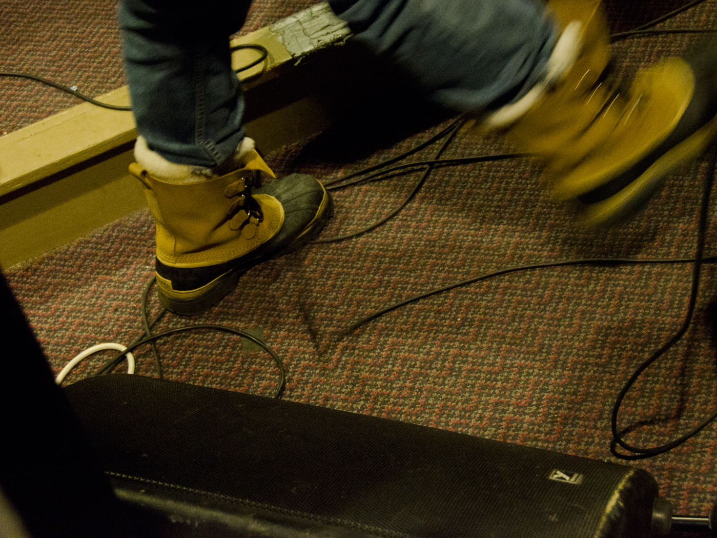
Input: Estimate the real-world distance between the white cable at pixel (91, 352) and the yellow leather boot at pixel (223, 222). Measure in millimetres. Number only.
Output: 281
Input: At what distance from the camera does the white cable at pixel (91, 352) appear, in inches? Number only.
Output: 62.5
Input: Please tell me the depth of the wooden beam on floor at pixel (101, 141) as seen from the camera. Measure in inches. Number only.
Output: 65.0
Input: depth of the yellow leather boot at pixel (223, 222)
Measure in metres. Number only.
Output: 1.572
